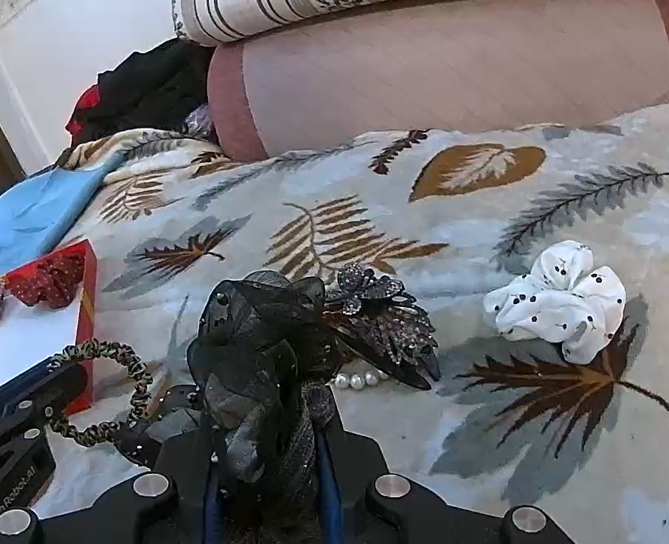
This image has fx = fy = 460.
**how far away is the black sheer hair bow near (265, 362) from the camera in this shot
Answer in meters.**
Maybe 0.110 meters.

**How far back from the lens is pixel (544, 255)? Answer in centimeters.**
I'd estimate 27.0 centimeters.

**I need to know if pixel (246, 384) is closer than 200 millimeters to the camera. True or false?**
True.

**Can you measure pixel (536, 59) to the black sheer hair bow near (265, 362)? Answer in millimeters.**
They're about 570 millimeters apart.

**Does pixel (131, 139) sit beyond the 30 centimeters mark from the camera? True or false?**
True.

